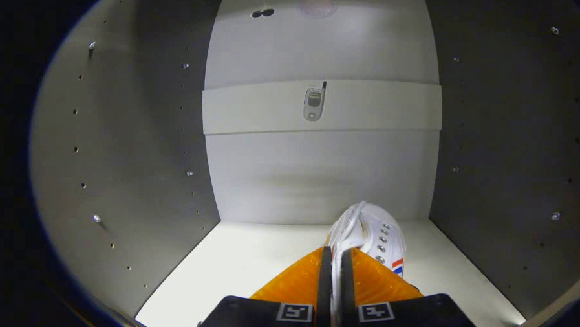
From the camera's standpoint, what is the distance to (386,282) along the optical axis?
0.276 feet

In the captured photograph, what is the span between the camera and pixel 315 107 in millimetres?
249

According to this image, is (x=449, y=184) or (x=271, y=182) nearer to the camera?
(x=449, y=184)

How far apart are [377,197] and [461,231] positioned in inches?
4.96

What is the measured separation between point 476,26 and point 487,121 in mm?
119

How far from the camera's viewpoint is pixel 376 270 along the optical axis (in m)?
0.10

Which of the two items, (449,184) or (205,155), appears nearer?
(449,184)

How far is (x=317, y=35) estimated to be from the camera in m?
0.23

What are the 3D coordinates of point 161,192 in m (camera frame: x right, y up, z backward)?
(-0.146, -0.036, -0.202)

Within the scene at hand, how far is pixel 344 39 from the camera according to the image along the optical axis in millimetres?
222

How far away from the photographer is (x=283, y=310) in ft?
0.22

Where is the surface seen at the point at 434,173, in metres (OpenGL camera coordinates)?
(0.196, -0.018, -0.242)

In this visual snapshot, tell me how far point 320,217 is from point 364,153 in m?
0.12

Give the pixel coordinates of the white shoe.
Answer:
[374, 232]

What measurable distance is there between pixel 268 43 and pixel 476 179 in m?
0.31

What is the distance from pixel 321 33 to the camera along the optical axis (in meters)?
0.23

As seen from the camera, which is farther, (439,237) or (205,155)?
(205,155)

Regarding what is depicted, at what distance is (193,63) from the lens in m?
0.24
